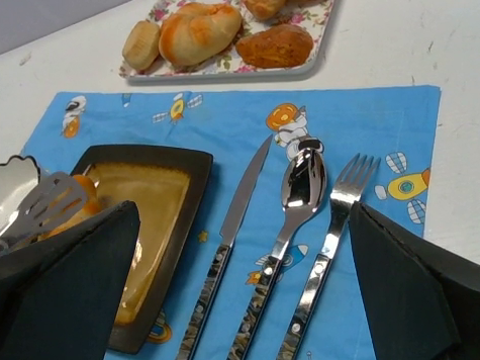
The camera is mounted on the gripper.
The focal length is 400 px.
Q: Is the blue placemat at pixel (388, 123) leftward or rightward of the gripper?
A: right
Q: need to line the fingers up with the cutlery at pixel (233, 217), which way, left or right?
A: left
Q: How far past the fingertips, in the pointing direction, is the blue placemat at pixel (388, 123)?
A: about 175 millimetres
